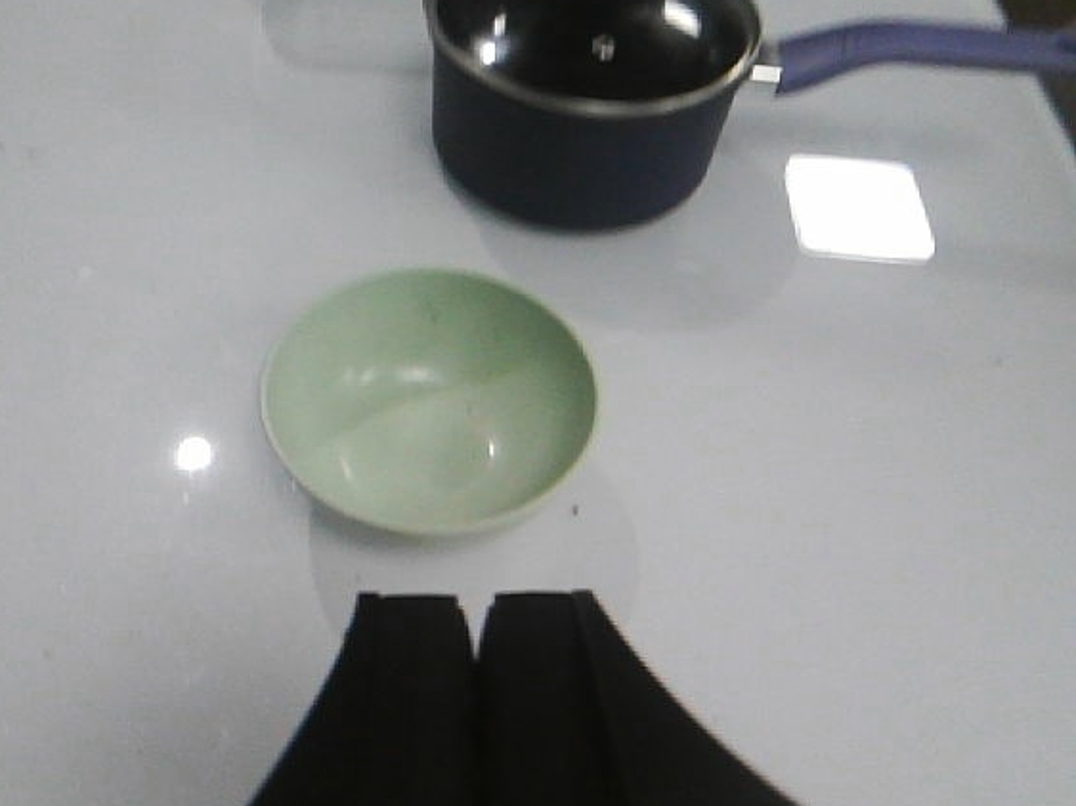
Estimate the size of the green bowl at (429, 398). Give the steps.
Actual size ≈ 13.4 cm
Opposite edges: (262, 402), (595, 402)
Size in the image = 595 − 262 = 333 px
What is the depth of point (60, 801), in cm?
33.7
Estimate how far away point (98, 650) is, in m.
0.367
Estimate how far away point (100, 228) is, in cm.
48.8
